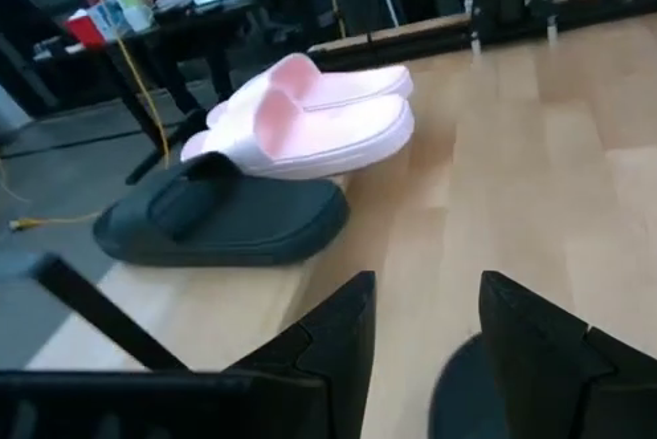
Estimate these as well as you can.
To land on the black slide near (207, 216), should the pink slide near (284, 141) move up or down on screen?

Down.

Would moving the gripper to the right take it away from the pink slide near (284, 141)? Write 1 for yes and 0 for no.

1

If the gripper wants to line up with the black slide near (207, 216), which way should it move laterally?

Left.

